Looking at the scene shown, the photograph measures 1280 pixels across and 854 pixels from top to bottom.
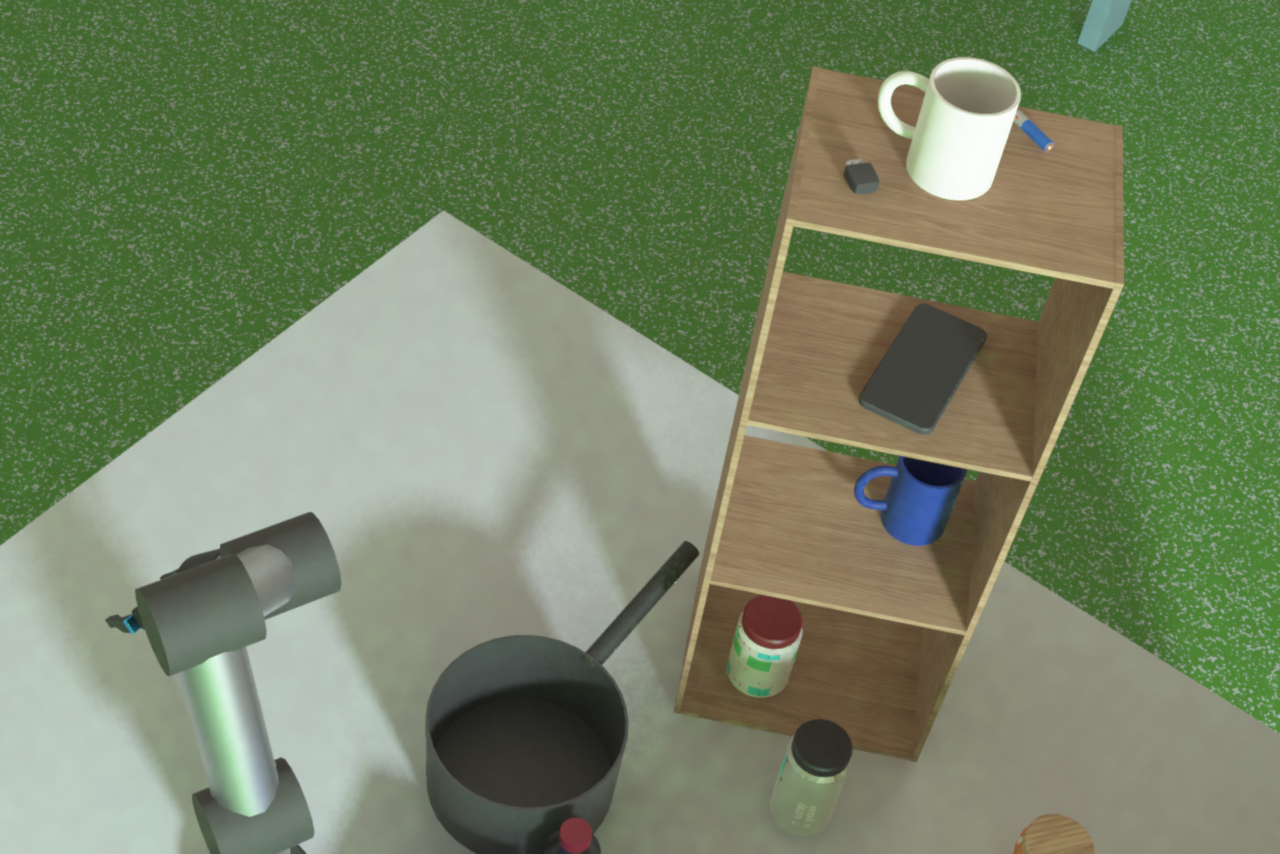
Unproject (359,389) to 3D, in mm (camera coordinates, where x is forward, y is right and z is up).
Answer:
(2222, -338, 45)

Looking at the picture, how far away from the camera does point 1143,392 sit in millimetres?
3296

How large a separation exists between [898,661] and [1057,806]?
22.9 centimetres

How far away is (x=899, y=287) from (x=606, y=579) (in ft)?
4.870

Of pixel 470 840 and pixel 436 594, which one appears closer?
pixel 470 840

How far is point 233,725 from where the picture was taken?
1583mm

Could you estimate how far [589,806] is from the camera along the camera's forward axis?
1.798 meters

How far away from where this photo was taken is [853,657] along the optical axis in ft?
6.691

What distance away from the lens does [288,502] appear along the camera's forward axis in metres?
2.101

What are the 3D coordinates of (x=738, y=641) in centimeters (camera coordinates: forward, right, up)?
(194.5, 10.4, -22.6)

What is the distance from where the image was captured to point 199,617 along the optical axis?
1518mm

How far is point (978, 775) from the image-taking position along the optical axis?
1966 mm

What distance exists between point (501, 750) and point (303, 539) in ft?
1.268

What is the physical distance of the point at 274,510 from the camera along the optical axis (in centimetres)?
209.2

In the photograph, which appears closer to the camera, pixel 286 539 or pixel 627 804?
pixel 286 539

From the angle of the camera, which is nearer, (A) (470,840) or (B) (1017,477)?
(B) (1017,477)

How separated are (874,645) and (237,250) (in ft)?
5.464
